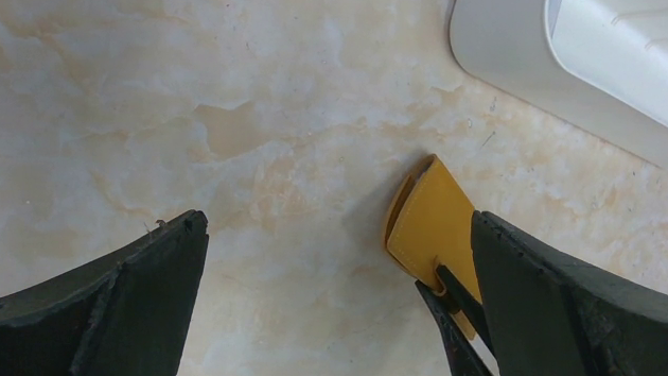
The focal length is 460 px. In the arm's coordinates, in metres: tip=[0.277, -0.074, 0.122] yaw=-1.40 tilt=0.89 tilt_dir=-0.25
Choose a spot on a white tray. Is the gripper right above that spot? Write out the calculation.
White tray: at (599, 29)
Going straight down, the gripper lands at: (244, 185)
Gap right in the picture ≈ 0.295 m
Gap up in the picture ≈ 0.114 m
Picture right, in the arm's axes = (cos(yaw), sin(yaw)) = (cos(-1.40), sin(-1.40)) = (0.170, -0.985)
Picture up, in the arm's axes = (-sin(yaw), cos(yaw)) = (0.985, 0.170)
Move = gap right · picture right + gap up · picture up = 0.295 · (0.170, -0.985) + 0.114 · (0.985, 0.170) = (0.162, -0.271) m
Goal = tip + move = (0.277, -0.074) + (0.162, -0.271) = (0.439, -0.345) m
Distance to move = √(0.162² + (-0.271)²) = 0.316 m
Lined up (within 0.02 m)? 0.316 ≥ 0.02, so no
